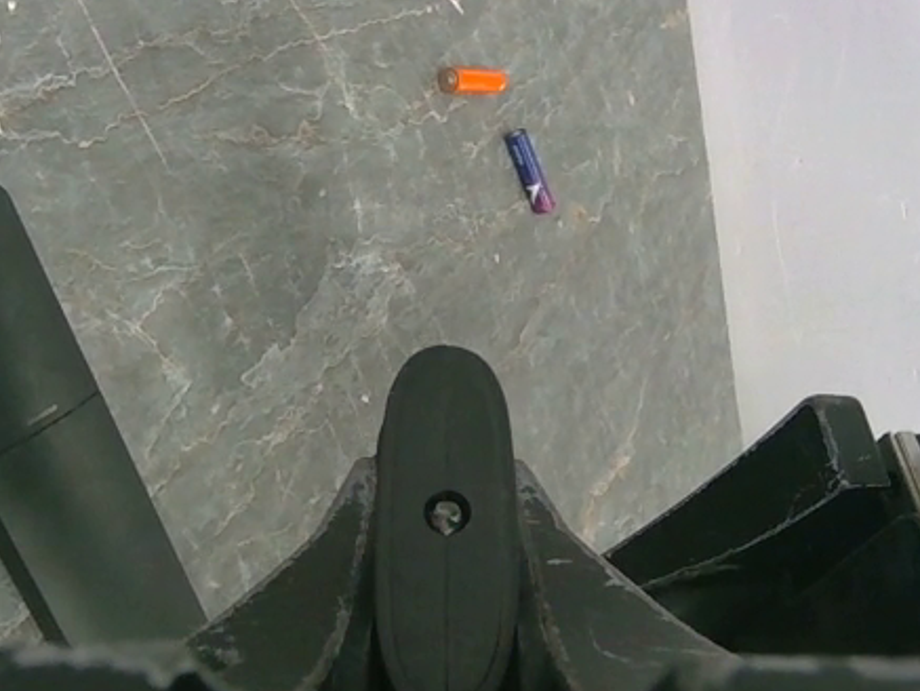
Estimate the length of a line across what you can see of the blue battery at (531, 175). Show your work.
Physical size: about 4.4 cm
Endpoints: (514, 130), (546, 213)
Apparent size = sqrt((546 - 514)^2 + (213 - 130)^2) = 89 px
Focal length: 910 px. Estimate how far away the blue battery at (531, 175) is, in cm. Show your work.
Depth = focal length * physical size / apparent size = 910 * 4.4 / 89 = 45.0 cm
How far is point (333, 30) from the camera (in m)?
0.330
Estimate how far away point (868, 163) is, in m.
0.682
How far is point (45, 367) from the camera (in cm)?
21.7
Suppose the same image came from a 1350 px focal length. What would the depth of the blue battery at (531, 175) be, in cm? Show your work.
Depth = focal length * physical size / apparent size = 1350 * 4.4 / 89 = 66.7 cm
